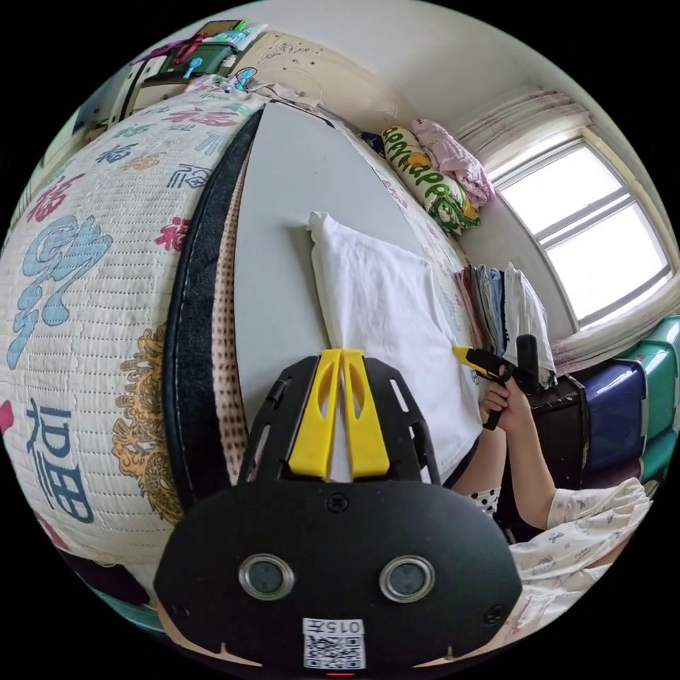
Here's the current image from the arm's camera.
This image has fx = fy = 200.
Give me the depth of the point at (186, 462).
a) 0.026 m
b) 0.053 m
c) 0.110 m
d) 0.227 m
c
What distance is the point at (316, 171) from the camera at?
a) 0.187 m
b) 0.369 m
b
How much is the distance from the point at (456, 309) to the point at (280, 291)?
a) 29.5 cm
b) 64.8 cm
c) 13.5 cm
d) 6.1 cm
b
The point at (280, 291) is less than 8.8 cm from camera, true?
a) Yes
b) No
b
